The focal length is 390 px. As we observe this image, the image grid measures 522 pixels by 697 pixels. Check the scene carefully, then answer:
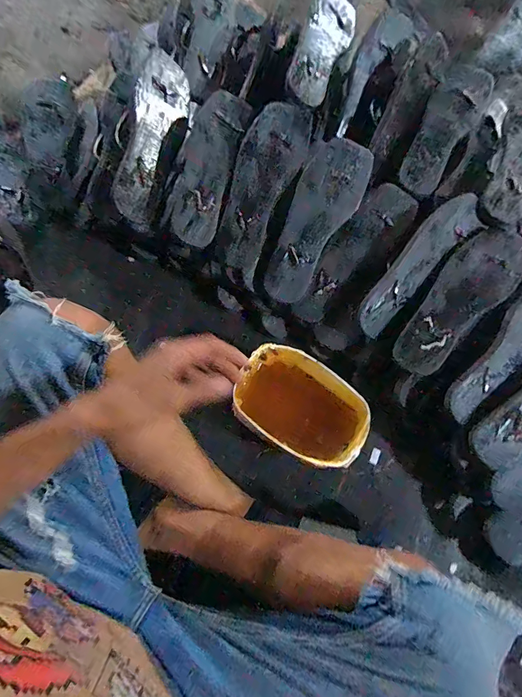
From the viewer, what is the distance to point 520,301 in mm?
558

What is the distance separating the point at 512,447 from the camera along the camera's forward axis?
525 mm

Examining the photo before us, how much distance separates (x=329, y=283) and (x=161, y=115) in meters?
0.37

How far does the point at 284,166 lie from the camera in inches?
23.52

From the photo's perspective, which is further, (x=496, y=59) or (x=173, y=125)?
(x=496, y=59)

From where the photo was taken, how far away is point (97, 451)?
450 millimetres

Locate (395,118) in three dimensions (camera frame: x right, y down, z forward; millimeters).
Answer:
(214, -365, 612)

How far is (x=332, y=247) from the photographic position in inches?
23.87

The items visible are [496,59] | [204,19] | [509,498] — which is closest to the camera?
[509,498]

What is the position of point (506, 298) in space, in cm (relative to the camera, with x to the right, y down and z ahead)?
(35.8, -7.4, 56.2)

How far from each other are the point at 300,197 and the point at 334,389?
298mm

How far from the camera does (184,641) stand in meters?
0.43

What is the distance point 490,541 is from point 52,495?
0.60 meters

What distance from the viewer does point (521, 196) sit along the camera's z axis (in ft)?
1.94

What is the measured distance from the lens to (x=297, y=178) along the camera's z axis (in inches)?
23.50

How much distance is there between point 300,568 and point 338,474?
0.22m

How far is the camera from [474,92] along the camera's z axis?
618 mm

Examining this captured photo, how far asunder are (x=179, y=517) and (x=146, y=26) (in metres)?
1.00

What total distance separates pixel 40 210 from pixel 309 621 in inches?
32.01

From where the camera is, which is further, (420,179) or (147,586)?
(420,179)

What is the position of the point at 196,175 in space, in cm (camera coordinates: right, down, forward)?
(-9.7, -26.1, 58.1)

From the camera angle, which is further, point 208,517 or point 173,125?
point 173,125

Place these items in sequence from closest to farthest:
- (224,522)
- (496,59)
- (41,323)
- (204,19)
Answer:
(41,323) → (224,522) → (204,19) → (496,59)
